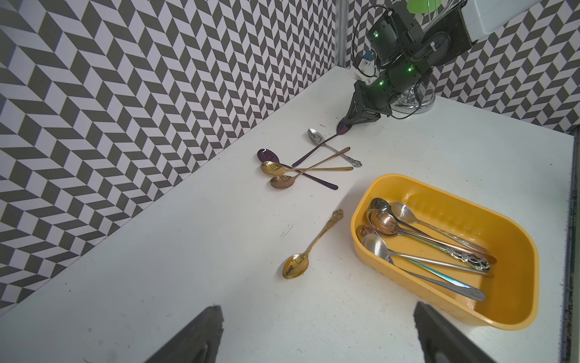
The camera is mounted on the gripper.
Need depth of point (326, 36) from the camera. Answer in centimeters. 68.6
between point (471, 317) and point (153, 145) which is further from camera point (153, 145)
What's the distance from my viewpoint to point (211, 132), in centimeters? 51.0
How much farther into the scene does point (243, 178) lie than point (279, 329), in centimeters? 18.0
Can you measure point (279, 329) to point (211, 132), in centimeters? 43.7
